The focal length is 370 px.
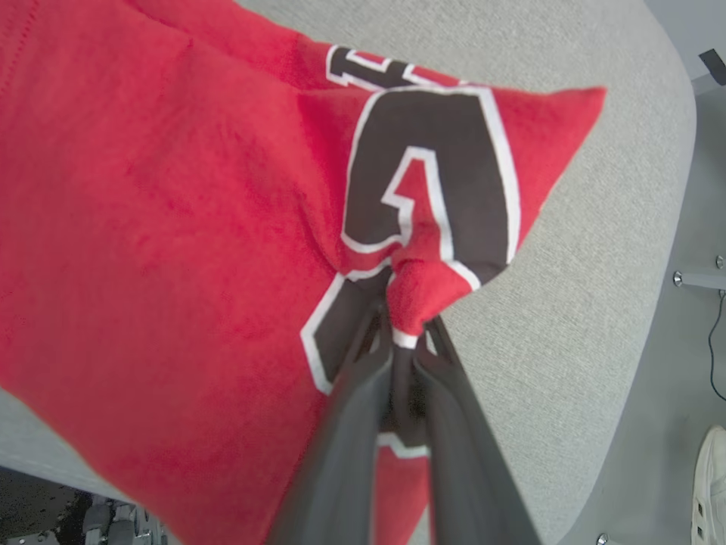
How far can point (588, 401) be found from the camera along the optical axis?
0.865 ft

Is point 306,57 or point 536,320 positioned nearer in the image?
point 306,57

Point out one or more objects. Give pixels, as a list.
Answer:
- white shoe (725, 484)

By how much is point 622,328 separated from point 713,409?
4.093 feet

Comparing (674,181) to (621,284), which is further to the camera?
(674,181)

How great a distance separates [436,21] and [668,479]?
1.28m

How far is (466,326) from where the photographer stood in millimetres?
217

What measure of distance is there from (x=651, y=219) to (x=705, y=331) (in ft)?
3.66

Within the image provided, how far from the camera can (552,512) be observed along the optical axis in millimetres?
251

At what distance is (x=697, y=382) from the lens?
1.03 meters

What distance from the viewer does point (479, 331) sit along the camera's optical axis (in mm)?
221

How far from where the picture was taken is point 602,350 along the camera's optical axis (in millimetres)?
267

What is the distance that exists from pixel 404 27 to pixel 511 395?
228 mm

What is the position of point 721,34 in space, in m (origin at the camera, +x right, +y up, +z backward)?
(0.473, 0.316, -0.435)

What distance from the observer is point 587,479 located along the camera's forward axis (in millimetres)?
265

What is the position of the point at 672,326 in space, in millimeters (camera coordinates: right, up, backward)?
(873, -153, -974)

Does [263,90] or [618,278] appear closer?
[263,90]

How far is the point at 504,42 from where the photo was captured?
225 millimetres
